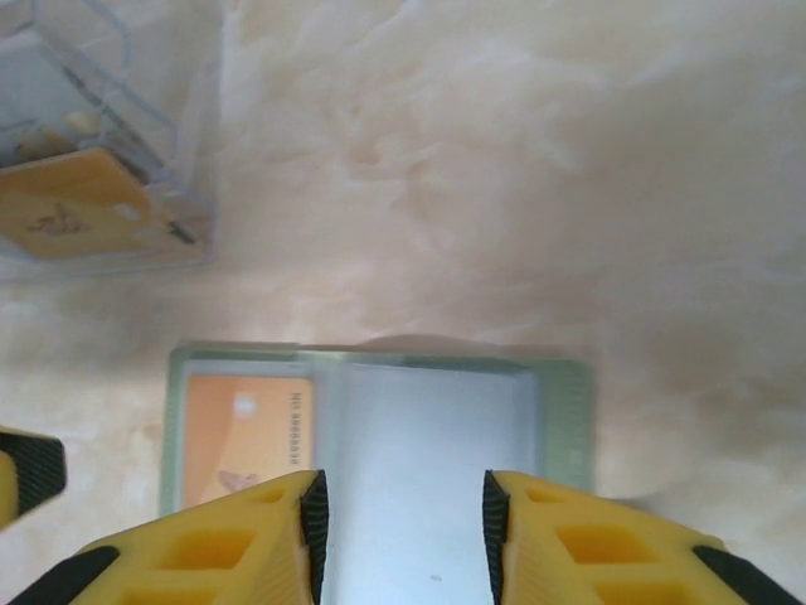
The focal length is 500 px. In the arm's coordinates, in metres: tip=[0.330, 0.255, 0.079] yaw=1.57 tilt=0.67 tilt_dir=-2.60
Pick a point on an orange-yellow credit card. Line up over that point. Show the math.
Orange-yellow credit card: at (246, 435)
Going straight down, the gripper lands at: (482, 444)
Offset right in the image ~ -0.089 m
Offset up in the image ~ -0.002 m
Image right, in the arm's axes = (cos(yaw), sin(yaw)) = (cos(1.57), sin(1.57)) = (0.001, 1.000)
Image up, in the arm's axes = (-sin(yaw), cos(yaw)) = (-1.000, 0.001)
Move = offset right * image right + offset up * image up = -0.089 * (0.001, 1.000) + (-0.002) * (-1.000, 0.001) = (0.002, -0.089) m
New position = tip + move = (0.330, 0.255) + (0.002, -0.089) = (0.332, 0.166) m
Length of the move = sqrt(0.002**2 + (-0.089)**2) = 0.089 m
Already lined up (within 0.02 m)? 0.089 >= 0.02, so no
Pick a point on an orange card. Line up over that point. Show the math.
Orange card: at (88, 214)
Going straight down, the gripper lands at: (482, 444)
Offset right in the image ~ -0.145 m
Offset up in the image ~ 0.081 m
Image right, in the arm's axes = (cos(yaw), sin(yaw)) = (cos(1.57), sin(1.57)) = (0.001, 1.000)
Image up, in the arm's axes = (-sin(yaw), cos(yaw)) = (-1.000, 0.001)
Move = offset right * image right + offset up * image up = -0.145 * (0.001, 1.000) + 0.081 * (-1.000, 0.001) = (-0.081, -0.145) m
New position = tip + move = (0.330, 0.255) + (-0.081, -0.145) = (0.249, 0.110) m
Length of the move = sqrt((-0.081)**2 + (-0.145)**2) = 0.166 m
Already lined up (within 0.02 m)? 0.166 >= 0.02, so no
